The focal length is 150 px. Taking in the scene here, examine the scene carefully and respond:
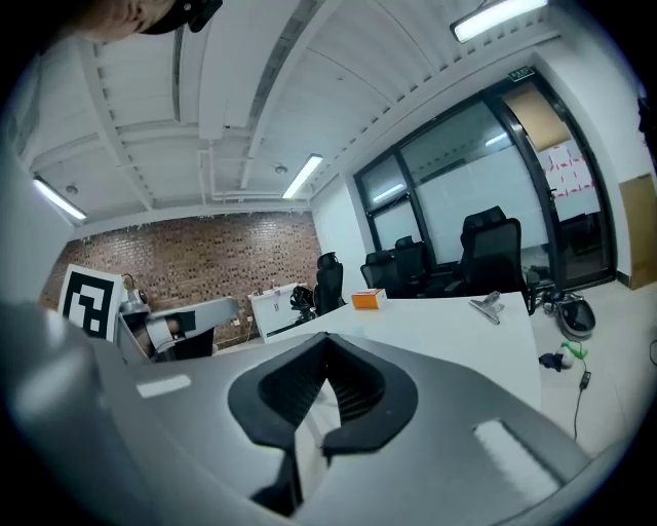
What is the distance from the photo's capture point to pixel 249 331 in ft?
8.06

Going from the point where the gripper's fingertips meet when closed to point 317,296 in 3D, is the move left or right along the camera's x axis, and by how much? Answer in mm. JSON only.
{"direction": "left", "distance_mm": 116}

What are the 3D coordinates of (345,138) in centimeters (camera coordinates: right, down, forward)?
(25.0, -186.6, 209.4)

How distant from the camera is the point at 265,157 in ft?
6.80

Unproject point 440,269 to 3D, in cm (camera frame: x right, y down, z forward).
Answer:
(153.3, 18.4, 186.3)

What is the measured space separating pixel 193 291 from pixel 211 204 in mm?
1567

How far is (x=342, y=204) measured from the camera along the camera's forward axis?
9.278 ft

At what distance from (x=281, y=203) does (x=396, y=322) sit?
129.41 inches

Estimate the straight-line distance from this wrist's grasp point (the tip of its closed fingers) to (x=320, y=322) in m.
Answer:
0.63

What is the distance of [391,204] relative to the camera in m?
2.37

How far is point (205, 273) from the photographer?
2.23 meters

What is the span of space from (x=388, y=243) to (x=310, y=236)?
1788 mm

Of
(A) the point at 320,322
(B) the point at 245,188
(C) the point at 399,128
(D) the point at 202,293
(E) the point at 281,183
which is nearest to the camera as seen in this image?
(A) the point at 320,322

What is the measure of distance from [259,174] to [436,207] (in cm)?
289.2

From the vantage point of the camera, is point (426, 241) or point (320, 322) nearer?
point (320, 322)

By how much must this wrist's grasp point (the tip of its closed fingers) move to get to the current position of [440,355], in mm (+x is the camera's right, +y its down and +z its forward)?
(239, 155, 142)

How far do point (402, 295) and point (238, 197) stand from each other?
3012 mm

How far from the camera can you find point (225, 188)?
95.87 inches

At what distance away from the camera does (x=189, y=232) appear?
7.119 ft

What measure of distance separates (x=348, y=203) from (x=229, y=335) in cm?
314.8

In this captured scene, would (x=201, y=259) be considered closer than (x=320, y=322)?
No

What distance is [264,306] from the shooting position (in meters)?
2.32

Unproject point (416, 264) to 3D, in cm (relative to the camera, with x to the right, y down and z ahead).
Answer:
(119.5, 11.3, 197.1)

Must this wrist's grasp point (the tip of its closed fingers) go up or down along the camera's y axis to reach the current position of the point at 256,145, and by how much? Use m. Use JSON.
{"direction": "up", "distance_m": 1.436}

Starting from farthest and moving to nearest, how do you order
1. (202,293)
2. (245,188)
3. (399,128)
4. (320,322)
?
(245,188) → (202,293) → (399,128) → (320,322)

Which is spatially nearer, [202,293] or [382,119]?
[382,119]

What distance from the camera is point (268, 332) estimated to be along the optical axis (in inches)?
89.92
